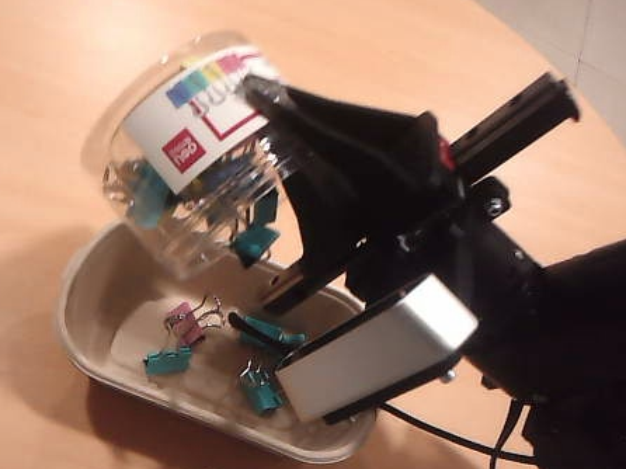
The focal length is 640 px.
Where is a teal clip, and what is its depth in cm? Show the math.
Position in the image: (157, 361)
Opposite edges: (144, 366), (188, 358)
Size in pixels = √((188 − 144)² + (366 − 358)²) = 45 px
True size ≈ 2.7 cm
Depth = focal length × true size ÷ size in pixels = 640 × 2.7 ÷ 45 = 38.4 cm
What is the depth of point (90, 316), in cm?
37.5
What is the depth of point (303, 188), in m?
0.268
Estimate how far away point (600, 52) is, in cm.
234.9
